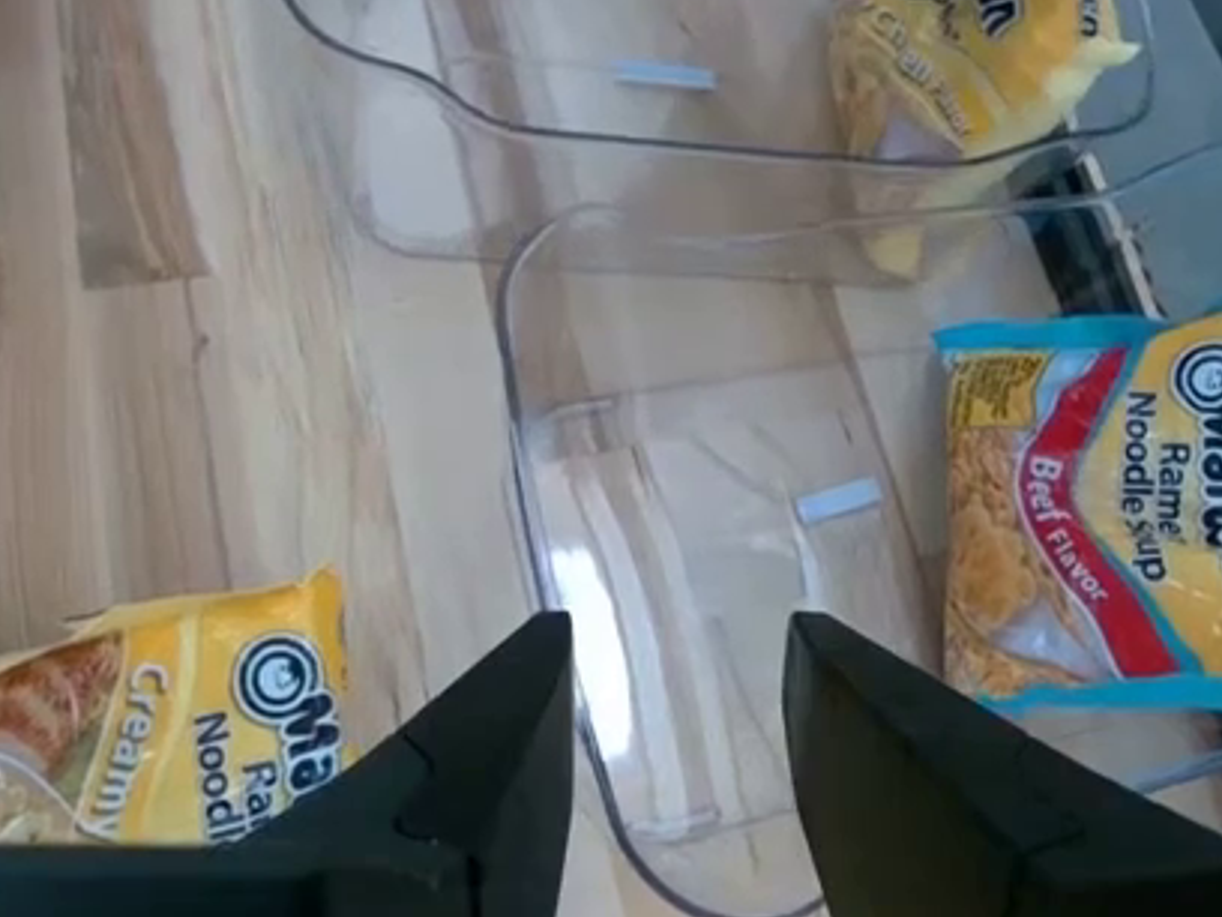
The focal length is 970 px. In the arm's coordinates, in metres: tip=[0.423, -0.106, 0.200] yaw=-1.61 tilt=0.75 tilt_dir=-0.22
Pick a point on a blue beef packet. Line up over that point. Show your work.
Blue beef packet: pixel (1181, 516)
Going straight down, the gripper lands at: (531, 790)
Gap right in the picture ≈ 0.182 m
Gap up in the picture ≈ 0.074 m
Picture right, in the arm's axes = (cos(yaw), sin(yaw)) = (cos(-1.61), sin(-1.61)) = (-0.039, -0.999)
Picture up, in the arm's axes = (-sin(yaw), cos(yaw)) = (0.999, -0.039)
Move = gap right × picture right + gap up × picture up = 0.182 × (-0.039, -0.999) + 0.074 × (0.999, -0.039) = (0.067, -0.185) m
New position = tip + move = (0.423, -0.106) + (0.067, -0.185) = (0.490, -0.291) m
Distance to move = √(0.067² + (-0.185)²) = 0.197 m
Lined up before the move (within 0.02 m)? 0.197 ≥ 0.02, so no
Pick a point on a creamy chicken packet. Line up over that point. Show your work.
Creamy chicken packet: pixel (136, 729)
Going straight down, the gripper lands at: (531, 790)
Gap right in the picture ≈ -0.104 m
Gap up in the picture ≈ 0.009 m
Picture right, in the arm's axes = (cos(yaw), sin(yaw)) = (cos(-1.61), sin(-1.61)) = (-0.039, -0.999)
Picture up, in the arm's axes = (-sin(yaw), cos(yaw)) = (0.999, -0.039)
Move = gap right × picture right + gap up × picture up = -0.104 × (-0.039, -0.999) + 0.009 × (0.999, -0.039) = (0.013, 0.104) m
New position = tip + move = (0.423, -0.106) + (0.013, 0.104) = (0.436, -0.002) m
Distance to move = √(0.013² + 0.104²) = 0.105 m
Lined up before the move (within 0.02 m)? 0.105 ≥ 0.02, so no
